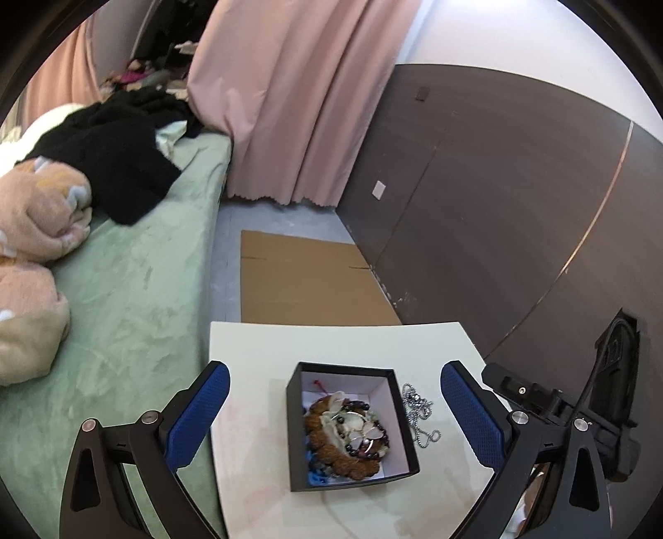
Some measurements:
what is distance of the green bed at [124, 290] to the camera 253 mm.
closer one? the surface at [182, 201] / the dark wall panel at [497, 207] The surface at [182, 201].
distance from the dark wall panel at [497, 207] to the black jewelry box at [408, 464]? 802 mm.
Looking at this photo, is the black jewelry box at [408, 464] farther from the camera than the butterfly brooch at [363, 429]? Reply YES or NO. NO.
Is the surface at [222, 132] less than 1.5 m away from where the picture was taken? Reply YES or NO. YES.
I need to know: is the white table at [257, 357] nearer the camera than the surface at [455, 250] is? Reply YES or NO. YES.
